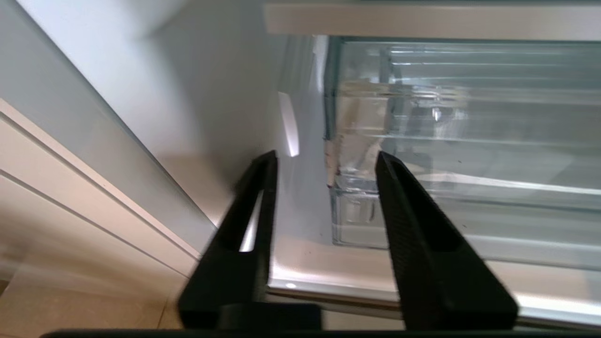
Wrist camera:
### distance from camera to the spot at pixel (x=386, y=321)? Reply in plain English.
23.2 centimetres.

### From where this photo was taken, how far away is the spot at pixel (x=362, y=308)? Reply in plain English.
Around 24.2 centimetres.

